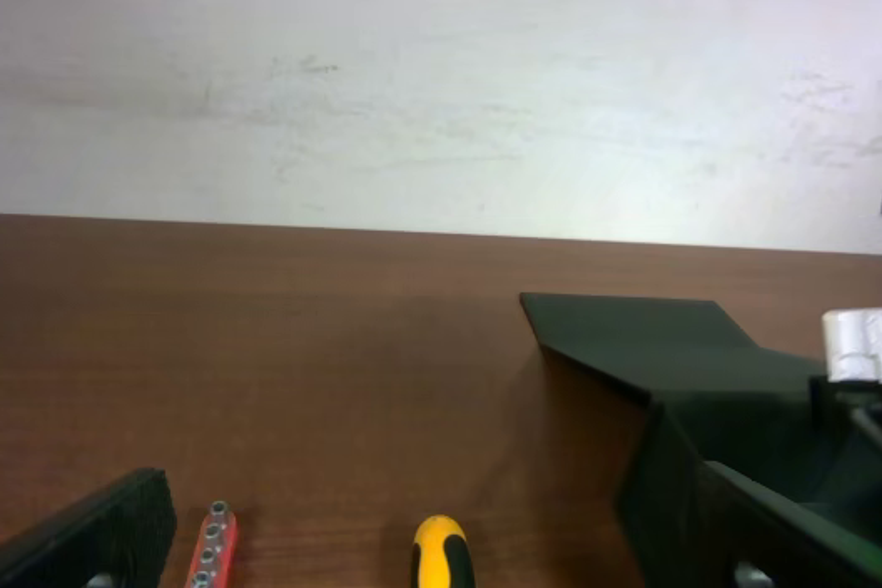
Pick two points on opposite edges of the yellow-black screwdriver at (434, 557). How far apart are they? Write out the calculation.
Real size ≈ 2.6 cm
Edge pixels: (413, 557), (470, 557)
Size in the image = 470 − 413 = 57 px
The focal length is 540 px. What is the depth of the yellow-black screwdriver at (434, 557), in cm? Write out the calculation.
Distance = focal length × real size / size in the image = 540 × 2.6 / 57 = 24.6 cm
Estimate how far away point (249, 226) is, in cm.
60.7
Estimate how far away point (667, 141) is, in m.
0.615
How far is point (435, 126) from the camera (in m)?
0.578
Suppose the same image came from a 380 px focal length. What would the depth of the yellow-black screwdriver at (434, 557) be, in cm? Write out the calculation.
Distance = focal length × real size / size in the image = 380 × 2.6 / 57 = 17.3 cm
